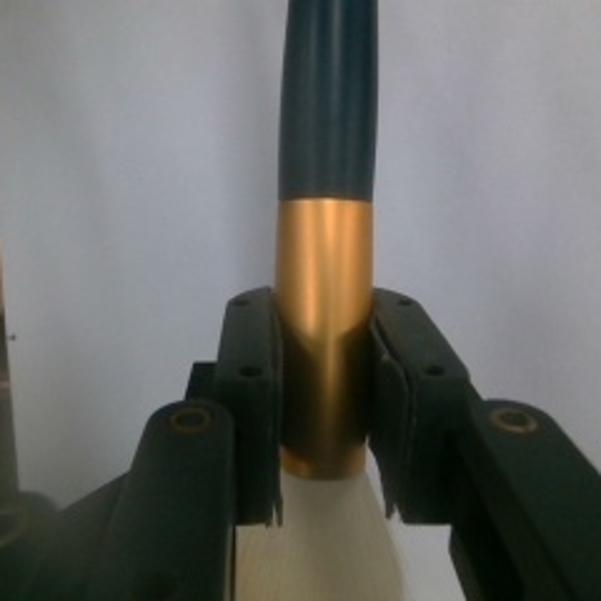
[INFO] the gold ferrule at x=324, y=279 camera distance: 0.08 m
